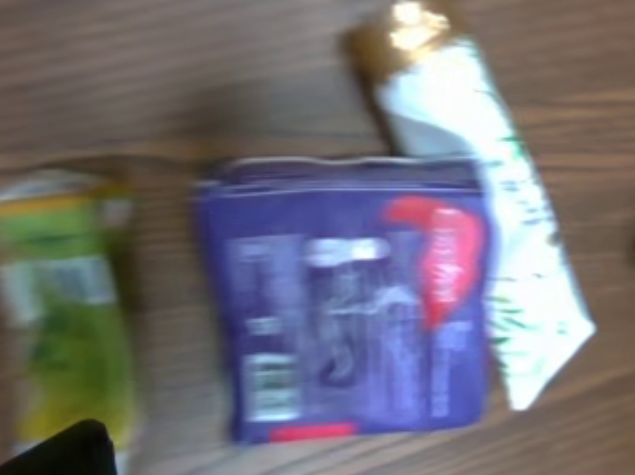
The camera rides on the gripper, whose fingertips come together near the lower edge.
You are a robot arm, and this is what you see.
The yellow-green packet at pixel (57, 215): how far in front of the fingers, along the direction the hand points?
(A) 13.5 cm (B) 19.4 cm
(A) 13.5 cm

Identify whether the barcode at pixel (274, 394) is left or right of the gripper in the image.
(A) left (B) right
(A) left

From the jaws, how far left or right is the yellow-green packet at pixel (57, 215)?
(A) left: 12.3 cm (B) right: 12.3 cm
(A) left: 12.3 cm

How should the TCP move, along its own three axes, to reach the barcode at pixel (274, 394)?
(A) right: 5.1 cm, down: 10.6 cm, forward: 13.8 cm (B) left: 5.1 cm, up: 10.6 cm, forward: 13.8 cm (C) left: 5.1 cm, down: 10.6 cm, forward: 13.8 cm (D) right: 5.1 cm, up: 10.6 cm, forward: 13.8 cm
(C) left: 5.1 cm, down: 10.6 cm, forward: 13.8 cm

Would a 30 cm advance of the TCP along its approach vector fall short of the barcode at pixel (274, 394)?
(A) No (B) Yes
(A) No

